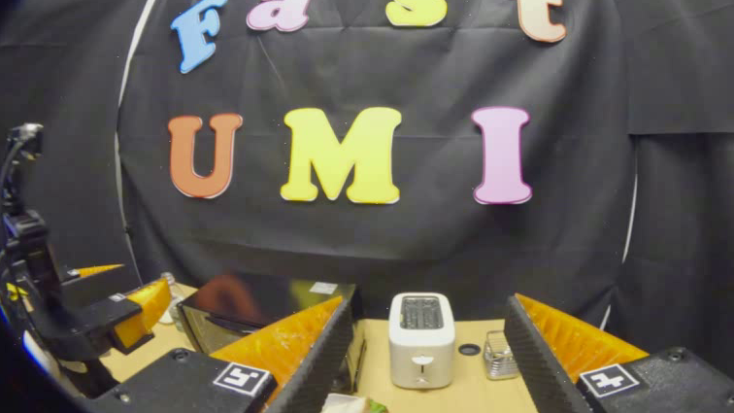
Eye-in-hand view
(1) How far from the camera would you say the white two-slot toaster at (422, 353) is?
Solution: 503 mm.
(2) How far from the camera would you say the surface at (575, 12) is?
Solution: 682 mm.
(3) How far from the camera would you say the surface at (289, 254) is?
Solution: 952 mm.
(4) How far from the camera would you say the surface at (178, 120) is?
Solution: 958 mm.
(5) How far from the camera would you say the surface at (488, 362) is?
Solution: 542 mm.
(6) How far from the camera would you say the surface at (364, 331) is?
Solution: 748 mm.
